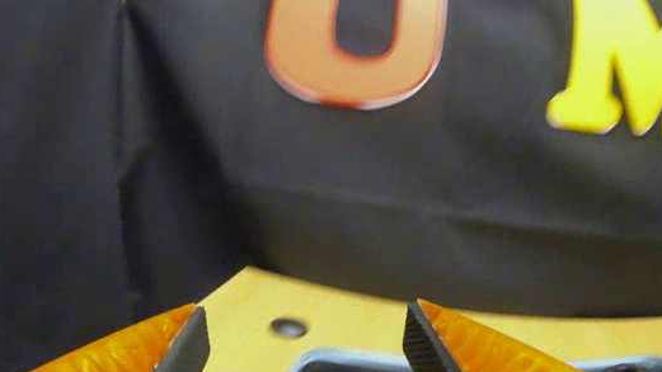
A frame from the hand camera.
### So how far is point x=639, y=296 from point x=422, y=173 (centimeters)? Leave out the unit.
43.8

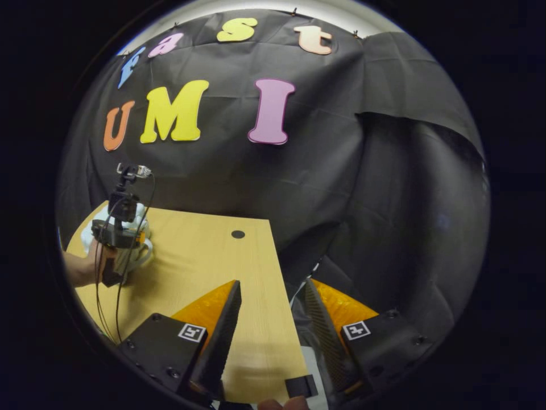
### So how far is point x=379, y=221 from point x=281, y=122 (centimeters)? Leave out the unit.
64.1

